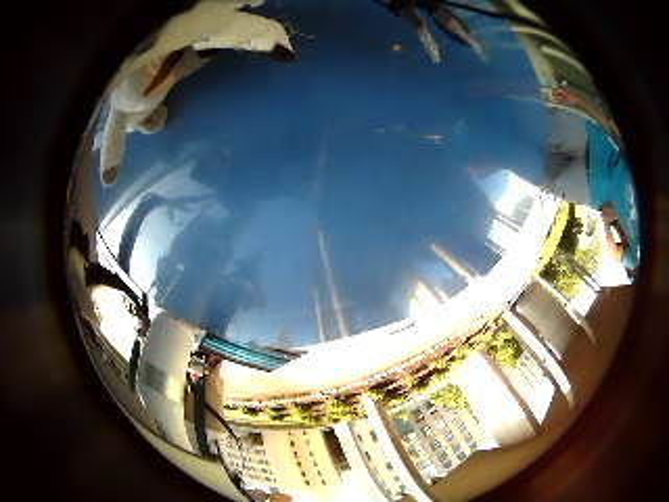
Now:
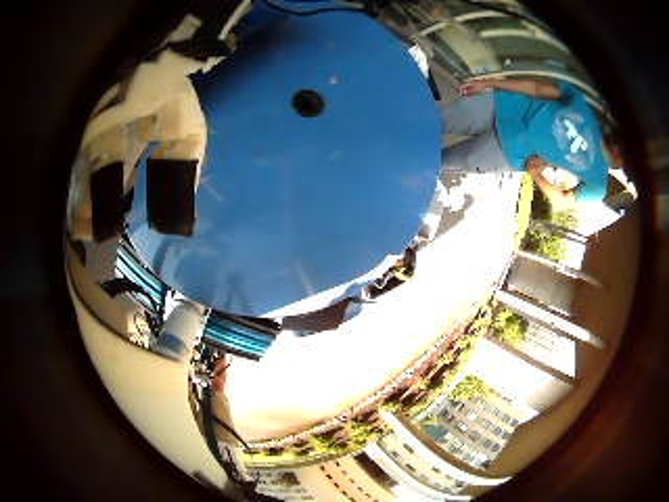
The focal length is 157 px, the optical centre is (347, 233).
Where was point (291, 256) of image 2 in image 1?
[363, 282]
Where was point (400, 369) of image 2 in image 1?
[394, 362]
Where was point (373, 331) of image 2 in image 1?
hidden
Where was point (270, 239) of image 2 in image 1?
[334, 251]
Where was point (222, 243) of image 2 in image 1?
[222, 248]
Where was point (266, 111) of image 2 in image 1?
out of view
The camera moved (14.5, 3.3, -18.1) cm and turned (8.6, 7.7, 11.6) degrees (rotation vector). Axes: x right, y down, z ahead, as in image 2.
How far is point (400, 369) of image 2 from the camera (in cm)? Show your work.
In image 1: (394, 362)
Lens distortion: too large to triangulate
Depth by eye ≈ 303.2 cm
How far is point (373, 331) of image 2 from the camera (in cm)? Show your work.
In image 1: hidden, so can't triangulate
Depth by eye ≈ 198.9 cm
